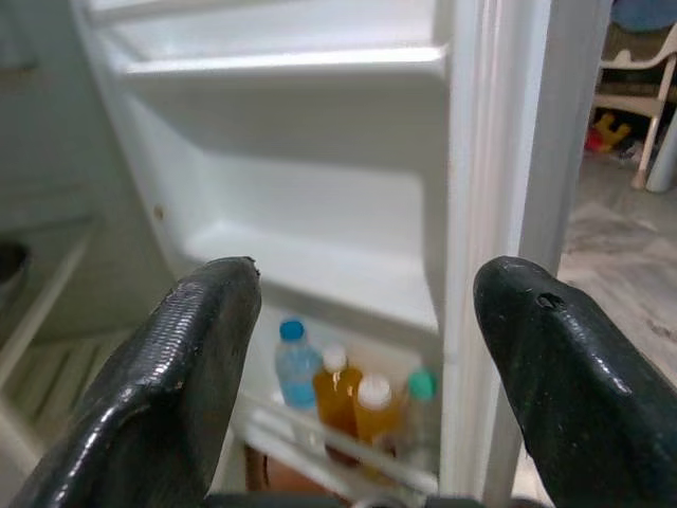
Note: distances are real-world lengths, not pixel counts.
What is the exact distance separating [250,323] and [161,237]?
0.511 metres

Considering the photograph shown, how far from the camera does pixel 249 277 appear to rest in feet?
0.317

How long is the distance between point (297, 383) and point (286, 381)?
18 millimetres

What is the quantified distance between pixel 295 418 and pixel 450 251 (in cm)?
37.8

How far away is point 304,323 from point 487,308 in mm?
476

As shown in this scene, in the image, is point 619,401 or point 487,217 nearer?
point 619,401

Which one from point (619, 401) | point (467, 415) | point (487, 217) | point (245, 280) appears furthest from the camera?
point (467, 415)

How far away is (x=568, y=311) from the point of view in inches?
2.78

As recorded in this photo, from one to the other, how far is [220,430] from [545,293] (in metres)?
0.063

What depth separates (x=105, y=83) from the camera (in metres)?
0.471

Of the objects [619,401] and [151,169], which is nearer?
[619,401]

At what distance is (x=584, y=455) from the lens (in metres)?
0.063

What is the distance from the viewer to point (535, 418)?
0.252 ft

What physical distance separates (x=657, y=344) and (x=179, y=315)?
1309 millimetres

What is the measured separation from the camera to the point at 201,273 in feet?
0.278

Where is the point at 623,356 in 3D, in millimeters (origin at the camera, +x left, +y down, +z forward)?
(-41, 15, 62)

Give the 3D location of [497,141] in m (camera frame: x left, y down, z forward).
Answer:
(-0.101, -0.072, 0.279)

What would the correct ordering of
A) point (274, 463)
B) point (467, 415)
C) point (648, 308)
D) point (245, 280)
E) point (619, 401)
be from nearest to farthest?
point (619, 401) < point (245, 280) < point (467, 415) < point (274, 463) < point (648, 308)

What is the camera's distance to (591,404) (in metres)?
0.061

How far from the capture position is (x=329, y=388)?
54.0 centimetres

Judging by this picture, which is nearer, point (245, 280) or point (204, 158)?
point (245, 280)

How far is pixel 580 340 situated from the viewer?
0.065 meters

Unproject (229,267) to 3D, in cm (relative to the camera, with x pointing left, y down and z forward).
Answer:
(2.3, 0.3, 9.1)
